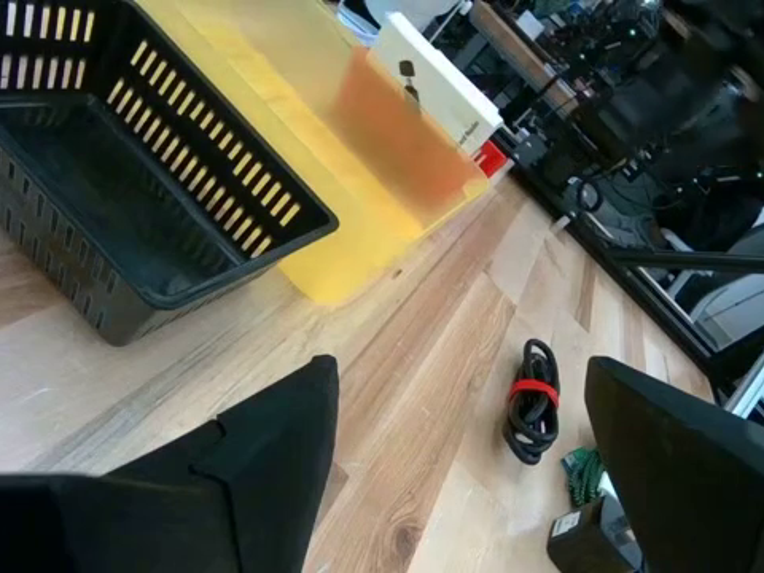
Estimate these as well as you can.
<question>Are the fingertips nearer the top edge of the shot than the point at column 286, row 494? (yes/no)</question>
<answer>yes</answer>
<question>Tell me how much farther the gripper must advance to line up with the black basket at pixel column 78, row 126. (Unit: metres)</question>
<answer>0.173</answer>
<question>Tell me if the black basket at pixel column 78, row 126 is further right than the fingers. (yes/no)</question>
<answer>no</answer>
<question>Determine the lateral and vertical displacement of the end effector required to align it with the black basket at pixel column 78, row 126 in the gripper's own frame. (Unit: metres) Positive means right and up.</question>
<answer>(-0.183, 0.046)</answer>
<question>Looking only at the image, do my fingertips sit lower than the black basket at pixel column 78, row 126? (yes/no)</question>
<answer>yes</answer>
